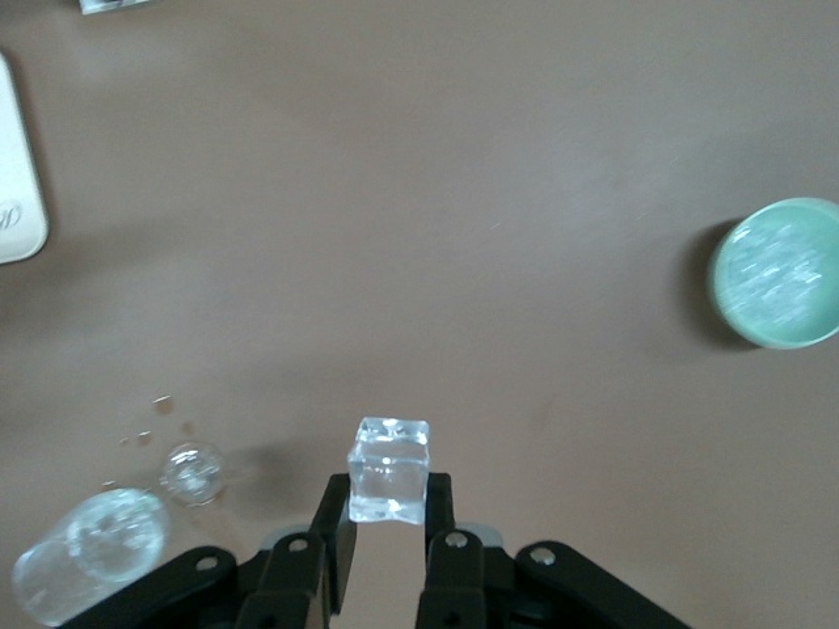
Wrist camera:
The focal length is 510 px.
[request] As seen in the frame, should the green bowl at pixel column 774, row 281 be carried up or down to reach the ice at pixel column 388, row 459?
[reply] down
[request] Taking the green bowl at pixel column 774, row 281 as the reference, is the ice closer or farther from the camera's point of view?
[reply] closer
[request] For the ice, the stationary target, which direction must the green bowl at pixel column 774, row 281 be moved horizontally in the image?
[reply] left
[request] Would the ice turn out narrow enough for fingers spreading to 5 cm? Yes or no?
[reply] yes
